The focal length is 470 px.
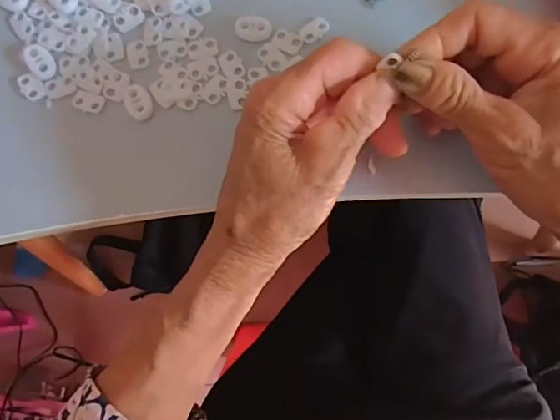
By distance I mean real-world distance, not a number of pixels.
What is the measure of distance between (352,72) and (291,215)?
0.238 feet

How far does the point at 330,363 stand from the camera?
40.9 centimetres

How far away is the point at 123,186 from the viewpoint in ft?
0.925

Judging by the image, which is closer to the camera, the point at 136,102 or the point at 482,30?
the point at 482,30

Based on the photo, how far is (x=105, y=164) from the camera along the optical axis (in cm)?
28.0

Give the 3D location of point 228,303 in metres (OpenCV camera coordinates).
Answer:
(-0.026, 0.047, 0.236)

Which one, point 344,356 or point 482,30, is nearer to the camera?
point 482,30

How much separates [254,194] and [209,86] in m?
0.102

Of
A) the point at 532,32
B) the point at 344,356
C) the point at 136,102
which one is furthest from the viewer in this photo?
the point at 344,356

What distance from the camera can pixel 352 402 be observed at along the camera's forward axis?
0.384m

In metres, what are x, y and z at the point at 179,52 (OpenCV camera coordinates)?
(-0.061, -0.096, 0.285)

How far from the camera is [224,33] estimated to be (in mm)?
285

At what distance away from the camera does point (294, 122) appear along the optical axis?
0.692 feet

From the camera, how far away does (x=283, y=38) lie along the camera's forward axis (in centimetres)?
28.2

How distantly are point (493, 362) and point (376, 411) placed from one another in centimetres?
10.1

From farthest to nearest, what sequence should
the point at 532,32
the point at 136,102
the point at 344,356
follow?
the point at 344,356
the point at 136,102
the point at 532,32

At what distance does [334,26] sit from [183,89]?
0.098m

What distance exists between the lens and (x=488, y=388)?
1.184ft

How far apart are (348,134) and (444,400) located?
0.255m

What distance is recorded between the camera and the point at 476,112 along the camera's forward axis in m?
0.204

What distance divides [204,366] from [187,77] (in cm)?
16.6

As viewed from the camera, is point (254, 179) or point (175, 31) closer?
point (254, 179)

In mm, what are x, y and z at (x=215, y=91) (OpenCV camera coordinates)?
(-38, -71, 280)
